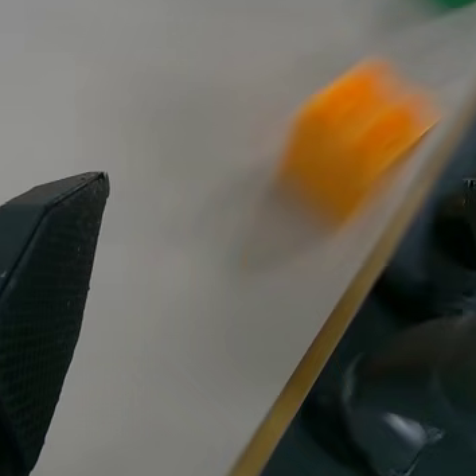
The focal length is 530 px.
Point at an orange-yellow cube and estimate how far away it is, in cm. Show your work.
Pixel: (369, 117)
Edges: (309, 99), (388, 168)
Span in the image = √((388 − 309)² + (168 − 99)²) = 105 px
Real span ≈ 3.5 cm
Depth = focal length × real span / span in the image = 530 × 3.5 / 105 = 17.7 cm
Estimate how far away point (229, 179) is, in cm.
18.2
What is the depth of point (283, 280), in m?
0.167
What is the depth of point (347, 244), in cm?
17.5
